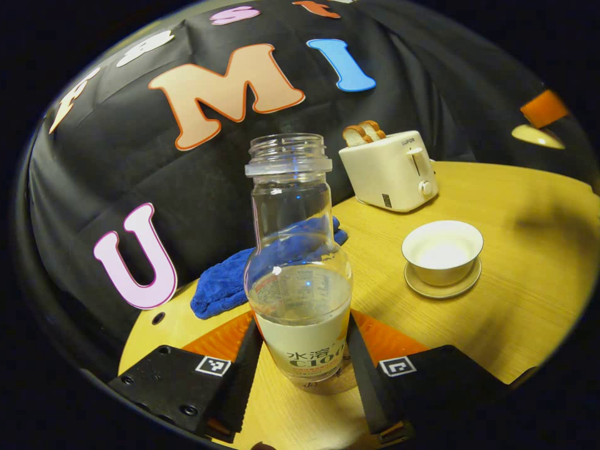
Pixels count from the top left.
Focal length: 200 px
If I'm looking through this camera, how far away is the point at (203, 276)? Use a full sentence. The estimated depth of the point at (203, 276) from the camera is 37.6 centimeters.
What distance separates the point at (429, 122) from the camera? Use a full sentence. In this image, the depth of the point at (429, 122) is roughly 47.1 centimeters.
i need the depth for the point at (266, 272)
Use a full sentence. The distance between the lens and the point at (266, 272) is 8.7 centimeters.
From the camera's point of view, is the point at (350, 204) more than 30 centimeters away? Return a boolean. true
